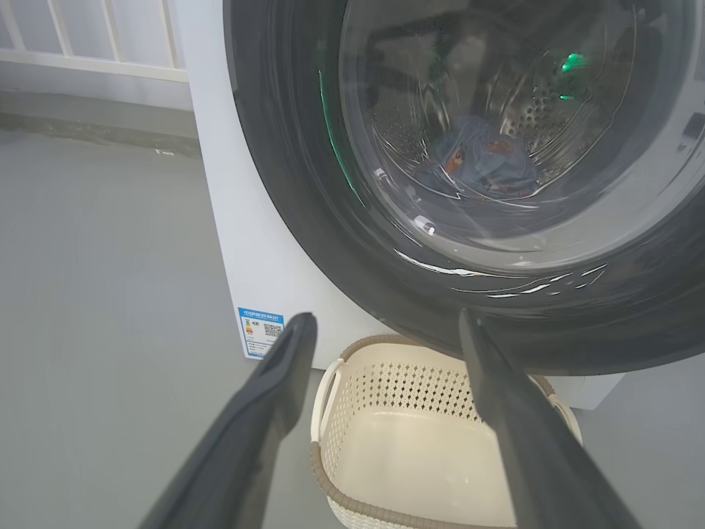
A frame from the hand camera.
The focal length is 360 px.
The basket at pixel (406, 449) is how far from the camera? 0.499 m
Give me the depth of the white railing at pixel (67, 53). 1.090 m
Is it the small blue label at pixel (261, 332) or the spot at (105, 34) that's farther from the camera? the spot at (105, 34)
